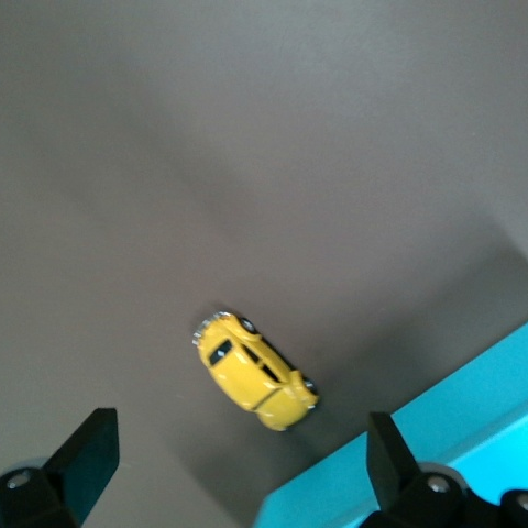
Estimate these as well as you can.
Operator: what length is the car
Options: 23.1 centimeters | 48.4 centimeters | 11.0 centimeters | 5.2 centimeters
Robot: 11.0 centimeters
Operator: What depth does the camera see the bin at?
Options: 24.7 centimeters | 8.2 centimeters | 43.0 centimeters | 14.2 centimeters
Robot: 24.7 centimeters
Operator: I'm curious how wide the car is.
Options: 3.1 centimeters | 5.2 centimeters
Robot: 5.2 centimeters
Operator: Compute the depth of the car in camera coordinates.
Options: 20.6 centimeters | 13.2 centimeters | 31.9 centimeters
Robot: 31.9 centimeters
